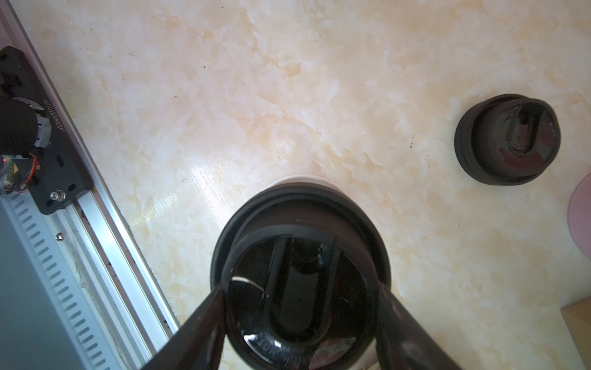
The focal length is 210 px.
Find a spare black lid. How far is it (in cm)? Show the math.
Pixel: (507, 139)
Edges: (507, 94), (507, 185)
Span in pixels = 185 - 94 = 91 px
Physical span ≈ 9.0 cm
Distance from the camera = focal length · physical span / span in pixels = 210 · 9.0 / 91 = 20.8 cm
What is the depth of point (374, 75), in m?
0.242
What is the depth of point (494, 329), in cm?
23.7
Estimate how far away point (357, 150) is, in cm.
24.4
